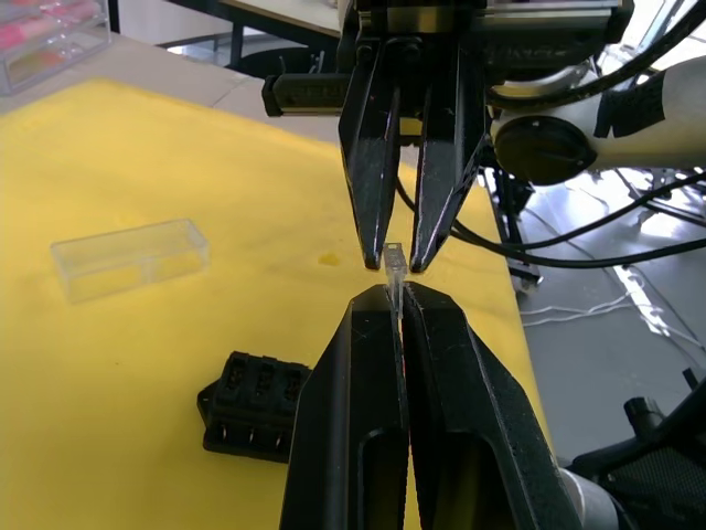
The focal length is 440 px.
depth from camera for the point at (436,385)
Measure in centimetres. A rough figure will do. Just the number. 6
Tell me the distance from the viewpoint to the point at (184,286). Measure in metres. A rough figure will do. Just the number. 0.29
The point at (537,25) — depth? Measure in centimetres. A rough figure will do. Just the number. 11
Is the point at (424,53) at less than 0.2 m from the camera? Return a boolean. true
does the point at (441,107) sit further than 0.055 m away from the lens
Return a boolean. true
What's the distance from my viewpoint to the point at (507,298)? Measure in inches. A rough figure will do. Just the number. 15
